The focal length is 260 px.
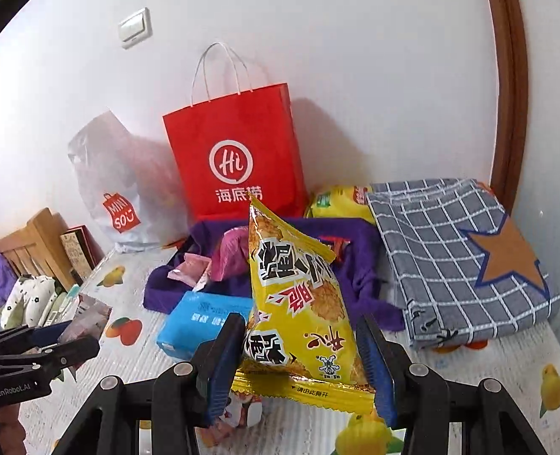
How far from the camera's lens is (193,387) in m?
0.07

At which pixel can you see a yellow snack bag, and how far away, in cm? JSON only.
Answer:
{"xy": [300, 303], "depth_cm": 10.2}

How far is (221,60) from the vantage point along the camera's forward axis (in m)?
0.44

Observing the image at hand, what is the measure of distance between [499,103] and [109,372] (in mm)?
868

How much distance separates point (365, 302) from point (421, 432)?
0.811 ft

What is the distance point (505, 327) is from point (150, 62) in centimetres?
78.7

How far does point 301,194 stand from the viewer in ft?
1.61

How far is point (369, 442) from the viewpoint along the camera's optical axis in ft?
0.55

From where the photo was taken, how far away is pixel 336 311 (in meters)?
0.11

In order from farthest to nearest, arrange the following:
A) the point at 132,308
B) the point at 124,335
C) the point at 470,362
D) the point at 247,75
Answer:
the point at 247,75
the point at 132,308
the point at 124,335
the point at 470,362

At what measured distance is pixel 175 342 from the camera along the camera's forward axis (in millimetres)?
249

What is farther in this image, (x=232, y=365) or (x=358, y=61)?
(x=358, y=61)

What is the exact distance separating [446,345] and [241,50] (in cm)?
58.6

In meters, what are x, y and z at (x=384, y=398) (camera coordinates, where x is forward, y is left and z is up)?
(0.065, -0.033, -0.054)

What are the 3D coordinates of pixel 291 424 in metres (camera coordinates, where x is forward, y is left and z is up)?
(0.200, -0.008, -0.191)

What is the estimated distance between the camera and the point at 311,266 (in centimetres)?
11.7

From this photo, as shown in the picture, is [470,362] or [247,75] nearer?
[470,362]

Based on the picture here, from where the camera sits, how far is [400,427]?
5.4 centimetres
